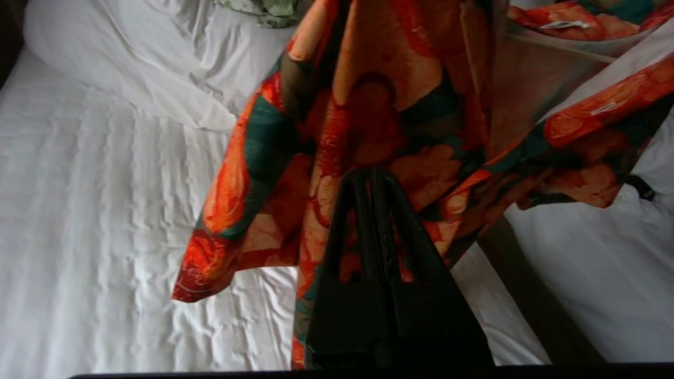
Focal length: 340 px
Operator: What's the distance to the surface at (601,287) from the camera position?
Robot: 106.3 cm
Operator: From the camera, how far is the surface at (592,245)?
Robot: 107.4 cm
Operator: Camera distance of the surface at (606,319)?
Robot: 105.8 cm
Operator: Judging from the image, how far is the surface at (606,319) from the surface at (68,226)?
Robot: 150.8 cm
